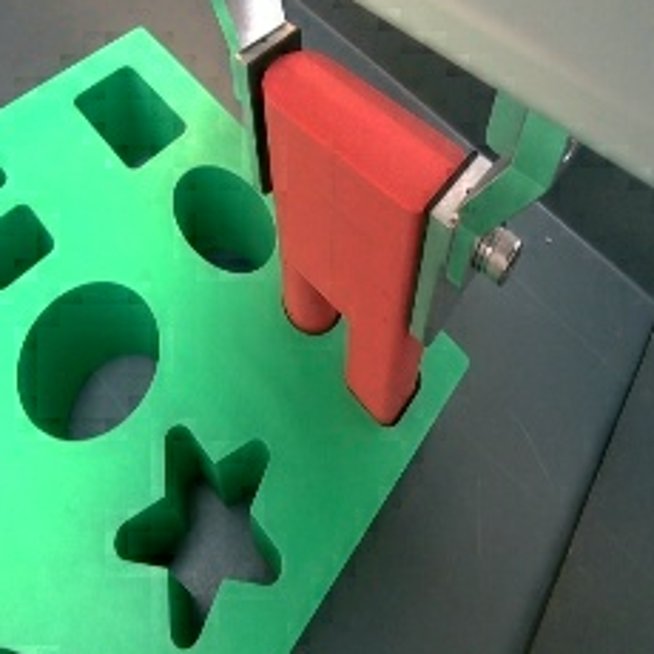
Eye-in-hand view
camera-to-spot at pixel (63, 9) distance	33 cm
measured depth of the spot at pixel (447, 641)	20 cm
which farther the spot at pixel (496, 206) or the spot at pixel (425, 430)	The spot at pixel (425, 430)
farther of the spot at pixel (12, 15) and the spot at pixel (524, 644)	The spot at pixel (12, 15)
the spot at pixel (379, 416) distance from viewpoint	17 cm
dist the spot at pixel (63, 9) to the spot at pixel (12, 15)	3 cm
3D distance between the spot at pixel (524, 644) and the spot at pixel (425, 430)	9 cm
